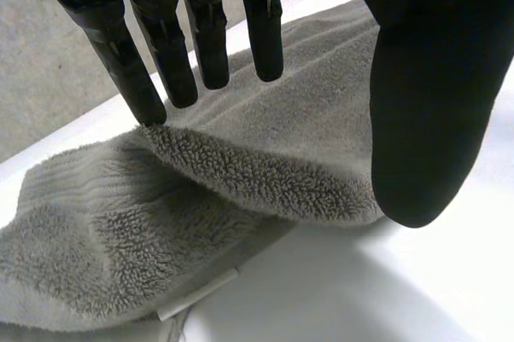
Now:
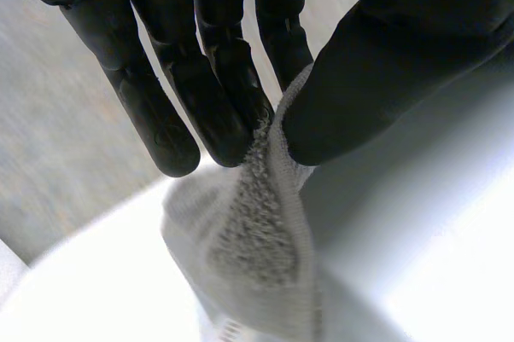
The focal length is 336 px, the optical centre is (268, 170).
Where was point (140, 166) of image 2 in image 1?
[30, 120]
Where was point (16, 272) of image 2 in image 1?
out of view
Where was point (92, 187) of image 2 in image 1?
out of view
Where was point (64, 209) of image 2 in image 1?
out of view
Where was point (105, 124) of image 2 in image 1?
out of view
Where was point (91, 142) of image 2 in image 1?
out of view
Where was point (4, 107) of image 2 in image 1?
out of view
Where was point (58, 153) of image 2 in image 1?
out of view
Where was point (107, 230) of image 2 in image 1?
out of view
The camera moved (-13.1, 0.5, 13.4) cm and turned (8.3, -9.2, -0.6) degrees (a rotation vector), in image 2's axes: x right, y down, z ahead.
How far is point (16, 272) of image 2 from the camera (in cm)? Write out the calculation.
Match in image 1: out of view, so can't triangulate
Estimated depth ≈ 52.4 cm
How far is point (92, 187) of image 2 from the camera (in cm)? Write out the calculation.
Match in image 1: out of view, so can't triangulate
Estimated depth ≈ 59.4 cm
